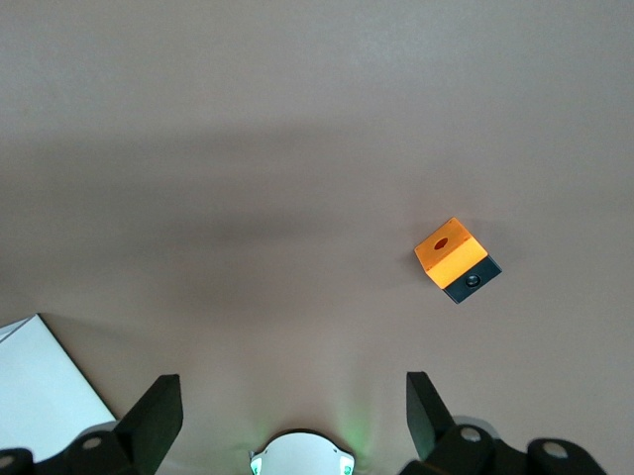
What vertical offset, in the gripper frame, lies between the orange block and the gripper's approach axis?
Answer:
0.4 inches up
